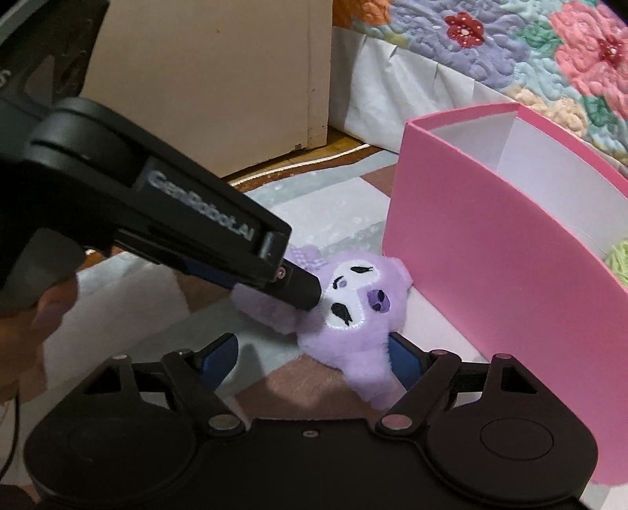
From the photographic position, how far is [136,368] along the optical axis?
0.077 meters

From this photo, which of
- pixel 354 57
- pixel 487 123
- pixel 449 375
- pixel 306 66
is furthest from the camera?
pixel 354 57

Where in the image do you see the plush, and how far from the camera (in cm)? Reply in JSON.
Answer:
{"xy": [353, 310], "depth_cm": 14.9}

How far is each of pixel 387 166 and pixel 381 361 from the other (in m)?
0.237

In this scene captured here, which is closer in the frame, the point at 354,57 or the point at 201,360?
the point at 201,360

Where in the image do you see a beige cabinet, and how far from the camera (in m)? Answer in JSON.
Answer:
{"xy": [219, 79], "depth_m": 0.211}

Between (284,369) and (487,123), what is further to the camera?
(487,123)

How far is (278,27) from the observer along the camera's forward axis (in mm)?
201

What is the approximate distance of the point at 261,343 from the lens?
17.4 cm

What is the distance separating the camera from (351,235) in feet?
0.766

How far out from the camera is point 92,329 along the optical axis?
6.76 inches

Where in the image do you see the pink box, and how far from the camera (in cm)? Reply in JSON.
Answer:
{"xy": [482, 251], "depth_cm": 13.2}

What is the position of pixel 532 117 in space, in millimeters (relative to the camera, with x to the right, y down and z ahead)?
(222, -154, 197)

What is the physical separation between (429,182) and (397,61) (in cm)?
23.4

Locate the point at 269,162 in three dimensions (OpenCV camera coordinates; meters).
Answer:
(-0.045, -0.124, 0.312)

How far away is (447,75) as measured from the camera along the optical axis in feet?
0.804

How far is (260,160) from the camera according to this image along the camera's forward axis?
300mm

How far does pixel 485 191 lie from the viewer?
114 mm

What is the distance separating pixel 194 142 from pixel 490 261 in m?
0.257

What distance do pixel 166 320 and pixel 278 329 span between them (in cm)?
8.4
